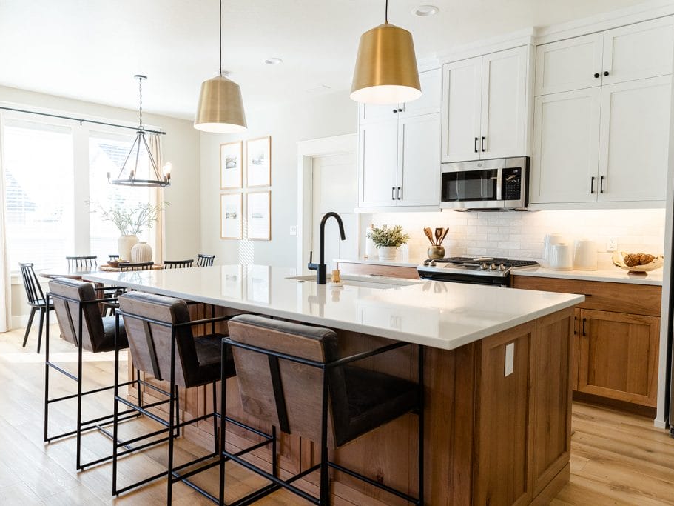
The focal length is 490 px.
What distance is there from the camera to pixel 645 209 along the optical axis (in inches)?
142

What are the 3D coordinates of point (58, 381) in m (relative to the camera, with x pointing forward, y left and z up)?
(3.81, 2.20, -1.02)

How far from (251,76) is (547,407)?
4240 millimetres

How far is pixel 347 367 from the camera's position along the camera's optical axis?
6.60 feet

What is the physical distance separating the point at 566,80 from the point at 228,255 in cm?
481

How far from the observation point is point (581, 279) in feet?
11.3

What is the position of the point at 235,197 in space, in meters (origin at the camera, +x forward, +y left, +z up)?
(6.82, 1.43, 0.78)

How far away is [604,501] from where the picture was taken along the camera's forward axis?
7.46ft

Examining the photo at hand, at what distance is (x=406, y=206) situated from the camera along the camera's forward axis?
15.5 feet

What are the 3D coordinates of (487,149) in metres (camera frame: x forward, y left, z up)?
(4.10, -1.26, 0.86)

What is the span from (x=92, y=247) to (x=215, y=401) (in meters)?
4.58

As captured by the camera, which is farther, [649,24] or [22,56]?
[22,56]

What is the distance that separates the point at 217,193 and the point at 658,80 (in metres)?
5.45

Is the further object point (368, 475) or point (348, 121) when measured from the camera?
point (348, 121)

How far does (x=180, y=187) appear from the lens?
23.2 ft

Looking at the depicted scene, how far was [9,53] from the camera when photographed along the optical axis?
14.4 ft

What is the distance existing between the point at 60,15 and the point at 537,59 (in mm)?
3644

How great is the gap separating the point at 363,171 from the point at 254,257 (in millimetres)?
2269

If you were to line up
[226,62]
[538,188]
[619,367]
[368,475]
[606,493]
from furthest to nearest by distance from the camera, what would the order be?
1. [226,62]
2. [538,188]
3. [619,367]
4. [606,493]
5. [368,475]

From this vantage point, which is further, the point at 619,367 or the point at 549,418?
the point at 619,367

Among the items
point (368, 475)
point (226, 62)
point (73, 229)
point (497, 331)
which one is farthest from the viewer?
point (73, 229)

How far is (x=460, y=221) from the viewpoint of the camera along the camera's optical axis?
474 cm

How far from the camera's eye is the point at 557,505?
223cm
